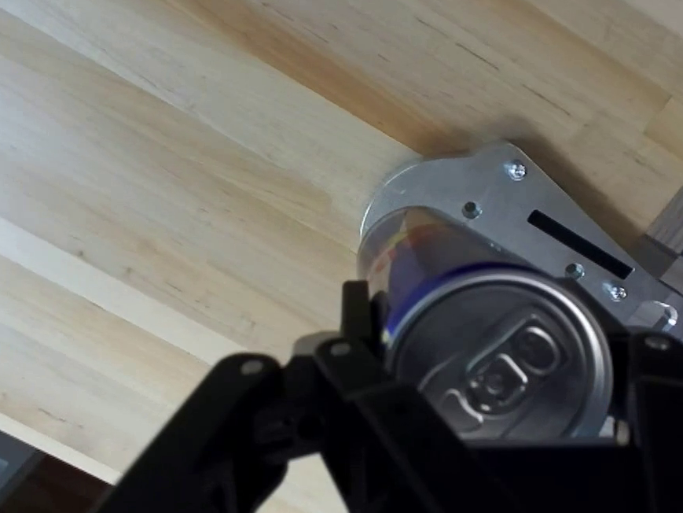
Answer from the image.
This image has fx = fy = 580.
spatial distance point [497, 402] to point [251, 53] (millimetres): 390
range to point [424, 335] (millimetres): 128
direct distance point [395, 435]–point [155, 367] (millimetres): 510
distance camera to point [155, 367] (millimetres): 559
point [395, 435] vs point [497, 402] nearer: point [395, 435]
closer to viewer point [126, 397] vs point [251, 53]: point [251, 53]
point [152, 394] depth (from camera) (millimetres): 570
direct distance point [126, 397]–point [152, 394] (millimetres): 26
